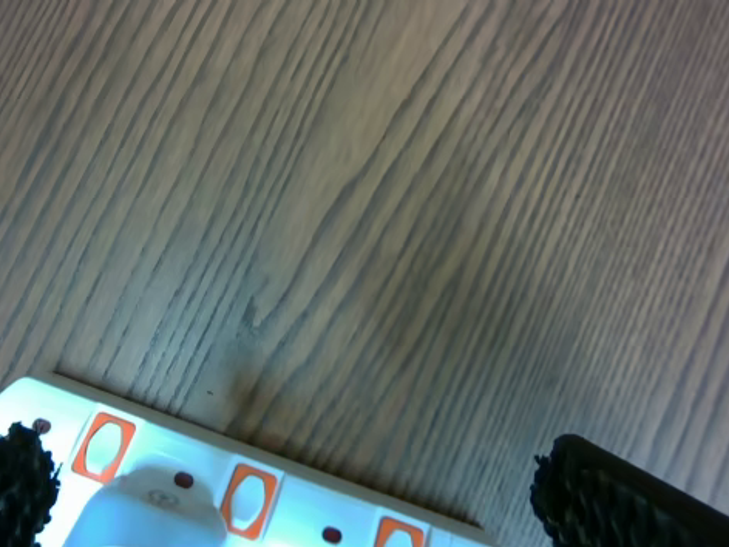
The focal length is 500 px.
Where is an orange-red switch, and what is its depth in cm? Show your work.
Position in the image: (111, 430)
Edge pixels: (83, 439), (123, 456)
Apparent size = sqrt((123 - 83)**2 + (456 - 439)**2) = 43 px
Physical size ~ 1.6 cm
Depth = focal length * physical size / apparent size = 500 * 1.6 / 43 = 18.6 cm
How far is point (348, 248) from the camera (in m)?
0.21
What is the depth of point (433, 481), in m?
0.20
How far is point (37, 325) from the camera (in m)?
0.21
